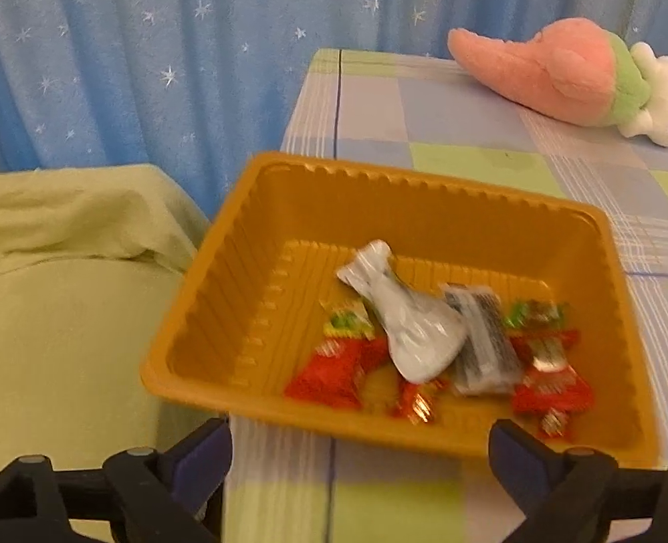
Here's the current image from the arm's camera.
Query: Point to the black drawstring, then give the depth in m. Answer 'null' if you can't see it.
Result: null
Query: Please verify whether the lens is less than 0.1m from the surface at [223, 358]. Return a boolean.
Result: false
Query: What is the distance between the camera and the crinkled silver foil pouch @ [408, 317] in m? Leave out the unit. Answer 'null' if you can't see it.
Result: 0.306
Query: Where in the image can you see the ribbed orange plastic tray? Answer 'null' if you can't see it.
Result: [254, 311]
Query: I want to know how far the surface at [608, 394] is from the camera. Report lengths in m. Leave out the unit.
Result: 0.255
